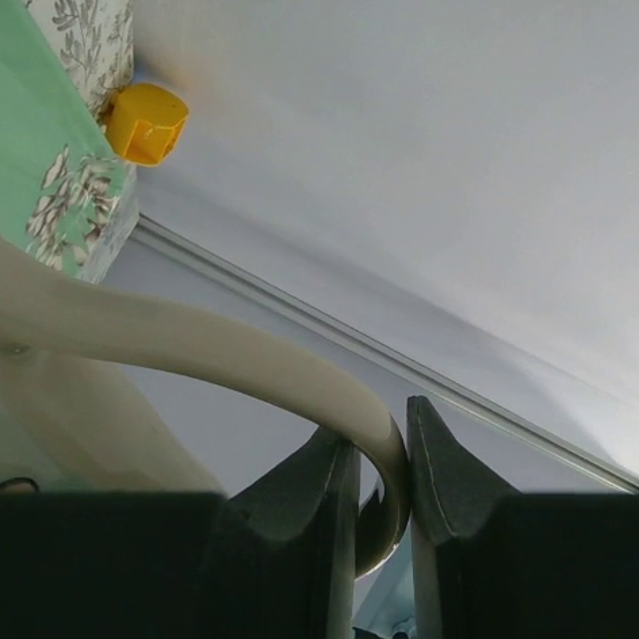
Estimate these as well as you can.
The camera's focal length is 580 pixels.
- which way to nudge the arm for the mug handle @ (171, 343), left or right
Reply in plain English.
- For the mug handle @ (171, 343), it's left.
